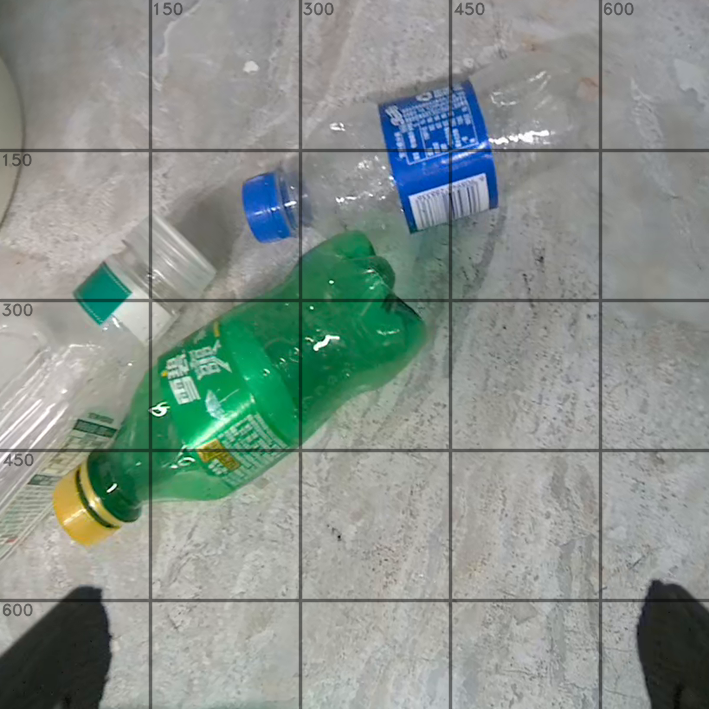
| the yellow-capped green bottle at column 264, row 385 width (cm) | 5.8 |
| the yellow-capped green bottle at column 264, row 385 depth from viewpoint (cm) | 21.9 |
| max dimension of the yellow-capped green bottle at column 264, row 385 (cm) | 13.5 |
